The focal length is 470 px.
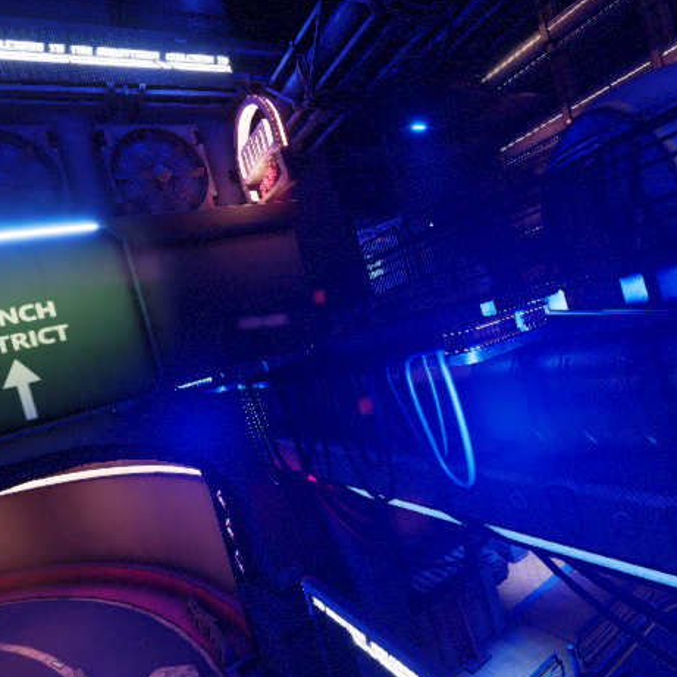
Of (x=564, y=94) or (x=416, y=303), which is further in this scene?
(x=564, y=94)

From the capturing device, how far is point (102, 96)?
59.7ft

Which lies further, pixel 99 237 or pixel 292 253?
pixel 292 253

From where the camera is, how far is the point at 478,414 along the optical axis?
24.9 ft

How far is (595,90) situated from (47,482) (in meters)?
46.2

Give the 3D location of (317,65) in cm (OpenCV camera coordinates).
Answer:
(-70, -942, 1633)

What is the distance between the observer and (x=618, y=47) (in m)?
25.3

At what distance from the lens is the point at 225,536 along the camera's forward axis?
20.7 m

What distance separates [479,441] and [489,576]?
44.0 ft

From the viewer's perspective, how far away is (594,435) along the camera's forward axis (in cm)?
614

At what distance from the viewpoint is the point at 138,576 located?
32153 mm

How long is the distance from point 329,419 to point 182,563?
75.5 ft

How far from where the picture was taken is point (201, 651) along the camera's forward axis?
2293 cm

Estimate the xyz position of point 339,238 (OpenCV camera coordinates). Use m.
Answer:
(0.08, -5.03, 23.81)

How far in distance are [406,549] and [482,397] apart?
12.3 meters

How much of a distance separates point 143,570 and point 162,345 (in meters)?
23.2

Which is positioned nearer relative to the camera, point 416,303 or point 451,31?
point 416,303

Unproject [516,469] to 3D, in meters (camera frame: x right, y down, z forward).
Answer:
(2.68, 1.98, 7.06)

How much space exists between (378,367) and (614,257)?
1266cm

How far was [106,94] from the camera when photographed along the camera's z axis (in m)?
17.2

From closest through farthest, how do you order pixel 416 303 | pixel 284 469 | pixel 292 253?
1. pixel 284 469
2. pixel 416 303
3. pixel 292 253

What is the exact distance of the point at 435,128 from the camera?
2727cm

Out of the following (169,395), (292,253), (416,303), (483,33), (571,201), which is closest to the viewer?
(571,201)
